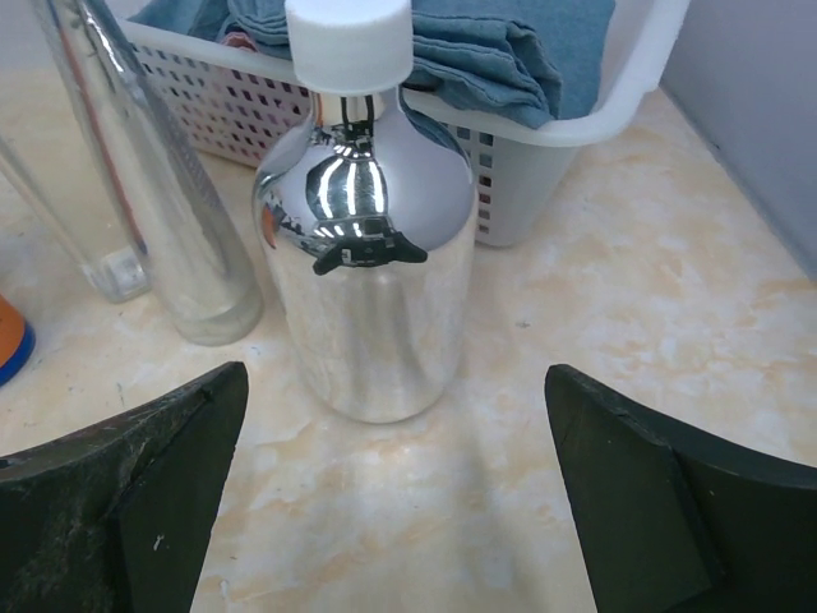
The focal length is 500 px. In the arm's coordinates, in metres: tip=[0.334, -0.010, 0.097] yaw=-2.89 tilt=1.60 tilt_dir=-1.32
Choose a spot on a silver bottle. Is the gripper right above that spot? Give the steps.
Silver bottle: at (369, 268)
Going straight down, the gripper lands at: (402, 489)
Gap right in the image: about -0.007 m
Gap up in the image: about 0.024 m
Image right, in the arm's axes = (cos(yaw), sin(yaw)) = (cos(-2.89), sin(-2.89)) = (-0.969, -0.249)
Image up, in the arm's axes = (-sin(yaw), cos(yaw)) = (0.249, -0.969)
Move = gap right * image right + gap up * image up = -0.007 * (-0.969, -0.249) + 0.024 * (0.249, -0.969) = (0.013, -0.022) m
Goal = tip + move = (0.334, -0.010) + (0.013, -0.022) = (0.347, -0.032) m
Length of the move = sqrt(0.013^2 + (-0.022)^2) = 0.026 m
Lined up (within 0.02 m)? 0.026 >= 0.02, so no
